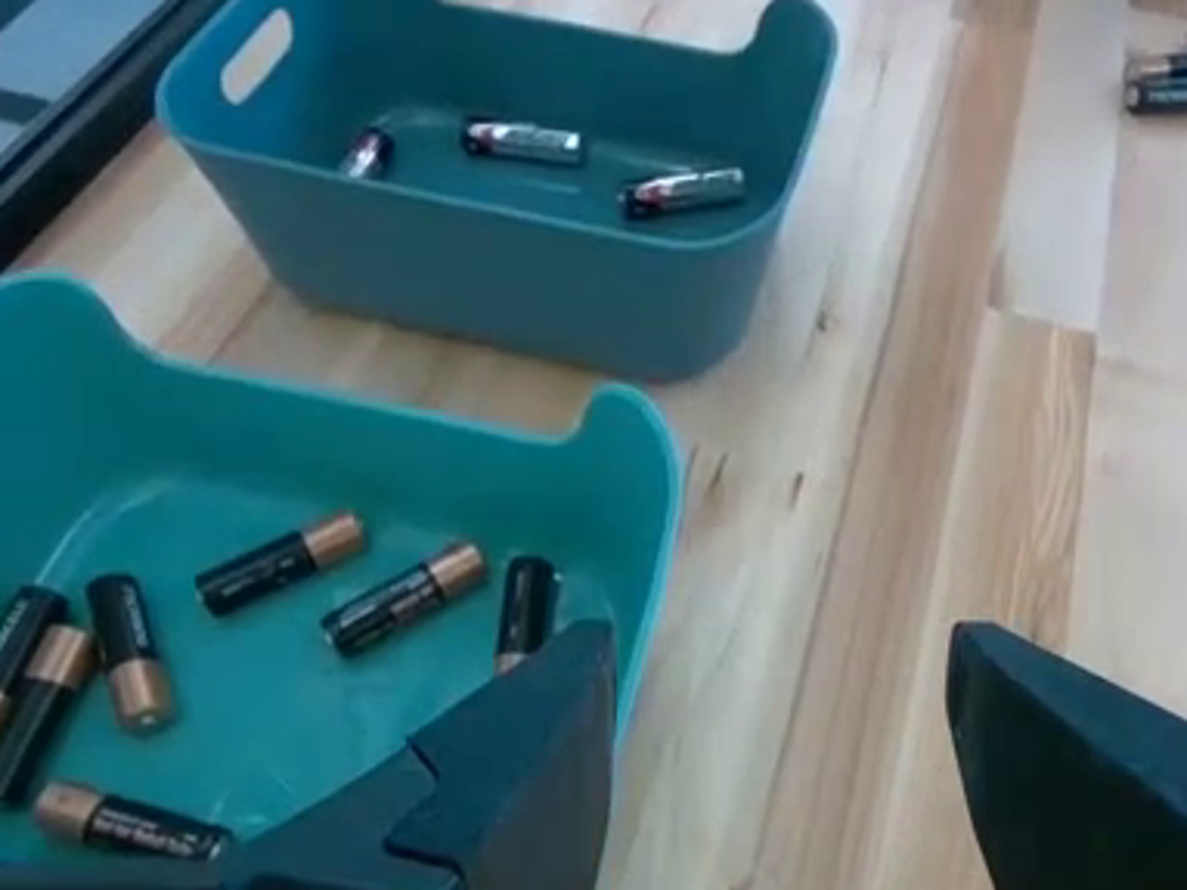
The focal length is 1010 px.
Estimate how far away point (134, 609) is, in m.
0.287
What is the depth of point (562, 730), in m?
0.080
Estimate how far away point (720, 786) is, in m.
0.283
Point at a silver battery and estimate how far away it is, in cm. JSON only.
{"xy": [494, 137], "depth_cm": 41.3}
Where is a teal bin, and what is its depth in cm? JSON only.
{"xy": [466, 246], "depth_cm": 31.1}
